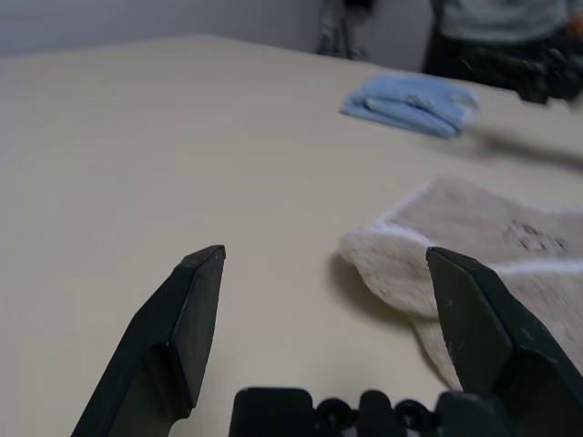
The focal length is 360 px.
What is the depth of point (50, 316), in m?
0.225
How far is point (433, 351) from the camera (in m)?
0.200
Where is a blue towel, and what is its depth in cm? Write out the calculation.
Location: (434, 106)
Opposite edges: (360, 88), (472, 116)
Apparent span = √((472 − 360)² + (116 − 88)²) = 115 px
Actual span ≈ 16.1 cm
Distance from the camera = focal length × actual span / apparent span = 360 × 16.1 / 115 = 50.4 cm
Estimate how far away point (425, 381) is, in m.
0.193
